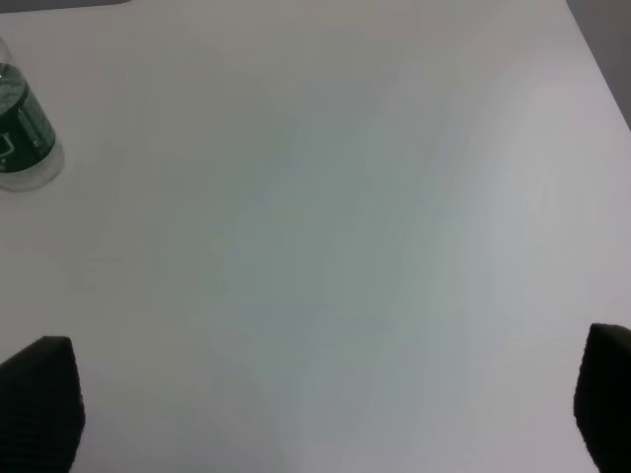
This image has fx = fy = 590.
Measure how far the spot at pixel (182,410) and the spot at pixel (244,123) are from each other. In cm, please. ~21.2 centimetres
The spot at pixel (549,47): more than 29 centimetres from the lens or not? yep
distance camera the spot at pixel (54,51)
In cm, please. ~47.5 centimetres
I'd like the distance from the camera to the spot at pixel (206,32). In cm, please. ~49.2 centimetres
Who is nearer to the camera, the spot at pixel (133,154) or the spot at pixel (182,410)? the spot at pixel (182,410)
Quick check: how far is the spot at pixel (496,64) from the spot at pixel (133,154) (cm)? ~28.4 centimetres
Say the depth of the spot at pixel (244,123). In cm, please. ~42.9 centimetres
